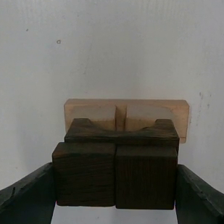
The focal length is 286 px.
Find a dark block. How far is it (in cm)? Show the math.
Location: (119, 172)
Edges: (146, 146), (146, 209)
Apparent span = 209 − 146 = 63 px
Actual span ≈ 3.2 cm
Depth = focal length × actual span / apparent span = 286 × 3.2 / 63 = 14.5 cm
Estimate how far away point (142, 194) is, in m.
0.14
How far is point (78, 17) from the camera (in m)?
0.19
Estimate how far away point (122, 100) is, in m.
0.21
